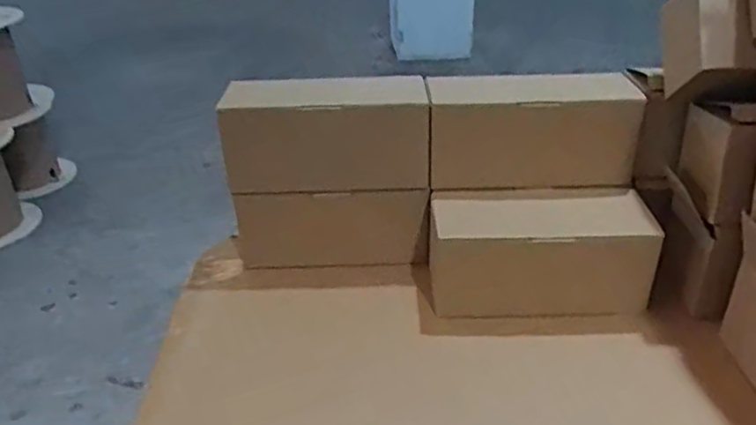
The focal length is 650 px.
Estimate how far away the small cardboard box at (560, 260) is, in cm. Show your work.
Edges: (428, 253), (662, 247)
True size ≈ 24.0 cm
Size in pixels = √((662 − 428)² + (253 − 247)²) = 234 px
Depth = focal length × true size / size in pixels = 650 × 24.0 / 234 = 66.7 cm
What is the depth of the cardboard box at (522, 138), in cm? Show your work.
Edges: (430, 134), (640, 128)
True size ≈ 22.4 cm
Size in pixels = √((640 − 430)² + (134 − 128)²) = 210 px
Depth = focal length × true size / size in pixels = 650 × 22.4 / 210 = 69.3 cm
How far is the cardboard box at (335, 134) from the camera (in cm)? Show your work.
Edges: (220, 138), (429, 132)
True size ≈ 23.0 cm
Size in pixels = √((429 − 220)² + (138 − 132)²) = 209 px
Depth = focal length × true size / size in pixels = 650 × 23.0 / 209 = 71.5 cm
